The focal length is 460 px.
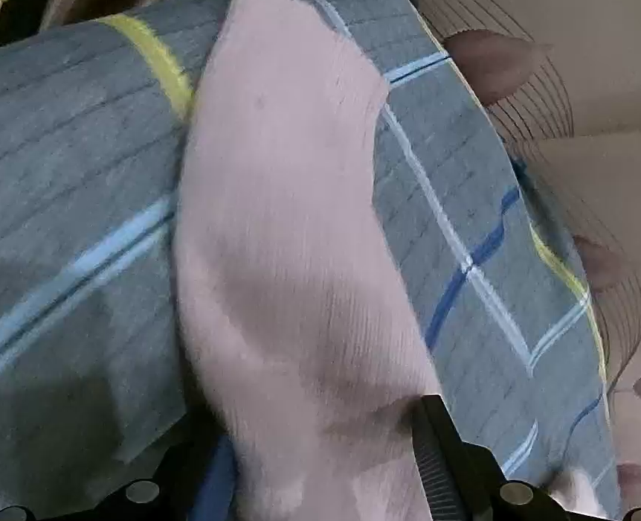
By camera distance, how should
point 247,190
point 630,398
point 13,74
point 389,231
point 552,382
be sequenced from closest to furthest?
point 13,74 < point 247,190 < point 389,231 < point 552,382 < point 630,398

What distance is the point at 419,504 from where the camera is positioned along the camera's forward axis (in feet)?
0.424

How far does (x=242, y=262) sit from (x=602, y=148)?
9.97 inches

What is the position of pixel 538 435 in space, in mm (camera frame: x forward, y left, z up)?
(248, -137, -108)

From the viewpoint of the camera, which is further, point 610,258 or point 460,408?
point 610,258

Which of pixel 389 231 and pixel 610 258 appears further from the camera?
pixel 610 258

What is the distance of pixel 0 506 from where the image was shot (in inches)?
2.60

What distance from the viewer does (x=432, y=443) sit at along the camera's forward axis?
0.100 m

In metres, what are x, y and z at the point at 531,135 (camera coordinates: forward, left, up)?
(0.280, -0.143, 0.087)

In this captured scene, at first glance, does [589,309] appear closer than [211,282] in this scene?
No

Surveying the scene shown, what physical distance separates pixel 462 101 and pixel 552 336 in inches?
6.60

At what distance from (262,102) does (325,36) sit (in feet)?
0.183

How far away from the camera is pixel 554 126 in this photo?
0.867ft

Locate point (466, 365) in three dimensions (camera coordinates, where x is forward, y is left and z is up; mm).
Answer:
(202, -68, -48)

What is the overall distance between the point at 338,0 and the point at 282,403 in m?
0.187

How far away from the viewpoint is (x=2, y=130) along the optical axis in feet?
0.273

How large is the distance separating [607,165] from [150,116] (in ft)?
0.901

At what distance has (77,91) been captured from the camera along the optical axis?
99 millimetres

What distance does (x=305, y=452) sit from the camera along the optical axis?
0.377 feet

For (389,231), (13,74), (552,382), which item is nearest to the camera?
(13,74)

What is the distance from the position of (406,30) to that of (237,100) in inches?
6.12

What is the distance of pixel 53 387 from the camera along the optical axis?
0.082 m

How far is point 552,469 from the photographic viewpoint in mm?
268
